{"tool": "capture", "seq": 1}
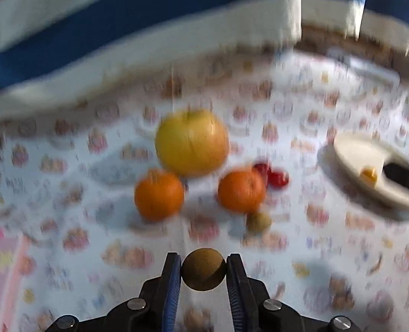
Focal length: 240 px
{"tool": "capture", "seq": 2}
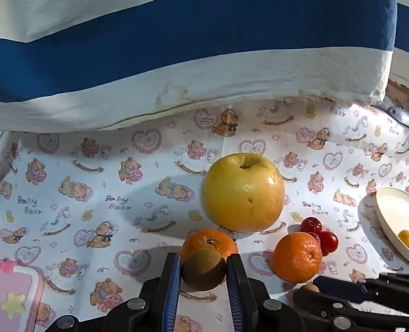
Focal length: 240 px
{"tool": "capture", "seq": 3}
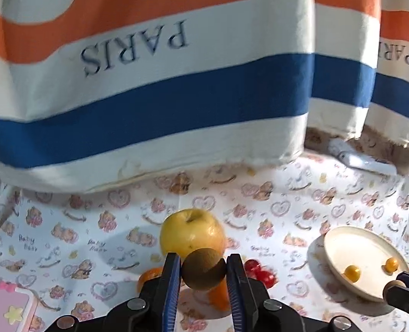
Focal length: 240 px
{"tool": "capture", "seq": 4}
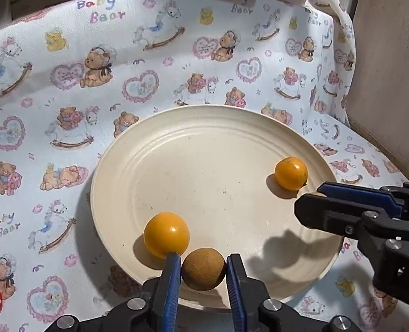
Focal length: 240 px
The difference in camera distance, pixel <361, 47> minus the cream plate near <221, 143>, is 0.051 metres.
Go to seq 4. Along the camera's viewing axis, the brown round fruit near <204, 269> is 0.107 metres out.
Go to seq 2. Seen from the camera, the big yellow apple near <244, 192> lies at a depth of 0.212 metres.
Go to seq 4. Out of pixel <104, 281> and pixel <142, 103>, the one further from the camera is pixel <142, 103>.
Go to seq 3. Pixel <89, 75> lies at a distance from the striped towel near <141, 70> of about 0.059 metres.
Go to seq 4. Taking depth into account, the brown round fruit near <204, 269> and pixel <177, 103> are 0.182 metres apart.
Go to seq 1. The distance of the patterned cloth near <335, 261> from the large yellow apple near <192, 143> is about 0.192 metres.
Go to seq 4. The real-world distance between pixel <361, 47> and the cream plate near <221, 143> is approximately 0.295 metres.
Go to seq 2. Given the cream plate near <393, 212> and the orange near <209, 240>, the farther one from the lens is the cream plate.
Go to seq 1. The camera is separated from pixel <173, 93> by 0.311 metres.
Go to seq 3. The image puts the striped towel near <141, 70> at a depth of 0.242 metres.
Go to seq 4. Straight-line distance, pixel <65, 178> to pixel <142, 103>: 0.103 metres.
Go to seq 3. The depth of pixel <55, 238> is 0.314 metres.
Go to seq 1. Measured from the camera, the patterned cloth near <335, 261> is 0.191 metres away.
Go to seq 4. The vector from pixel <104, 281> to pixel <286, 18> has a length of 0.325 metres.
